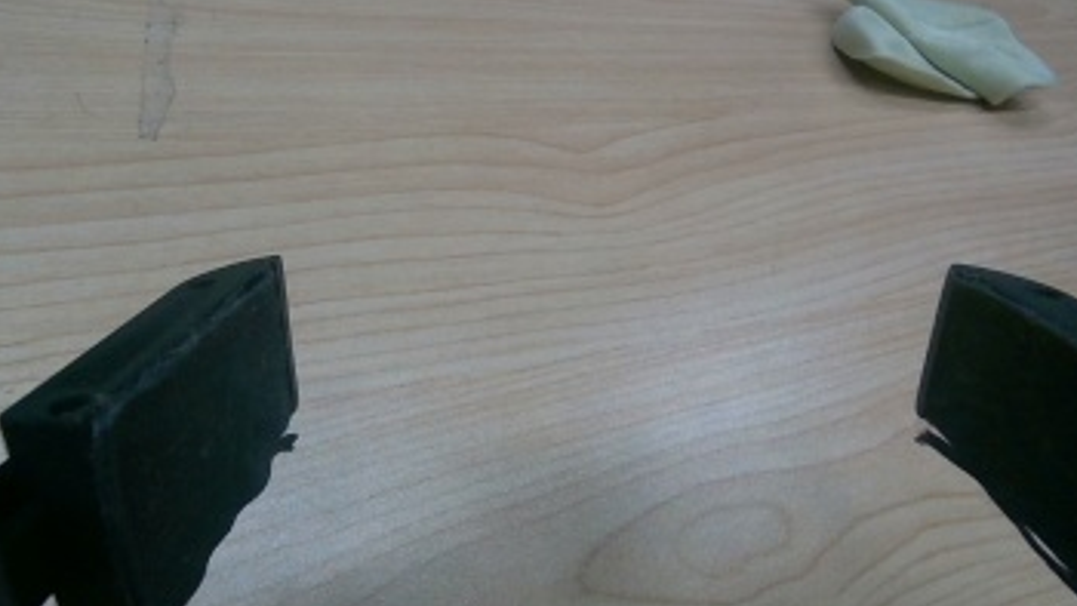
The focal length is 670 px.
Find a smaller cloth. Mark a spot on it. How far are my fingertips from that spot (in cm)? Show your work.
Where the fingertips would meet: pixel (601, 309), depth ≈ 11.4 cm
Smaller cloth: pixel (936, 41), depth ≈ 28.5 cm
Ahead = object depth − fingertip depth = 28.5 − 11.4 = 17.1 cm
Right of the fingertips ≈ 15.9 cm
Down from the fingertips ≈ -10.4 cm
Total distance = √(ahead² + right² + down²) = √(17.1² + 15.9² + (-10.4)²) = 25.6 cm
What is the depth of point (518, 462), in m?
0.131
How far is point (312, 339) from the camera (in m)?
0.144
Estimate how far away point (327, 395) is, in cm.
13.5
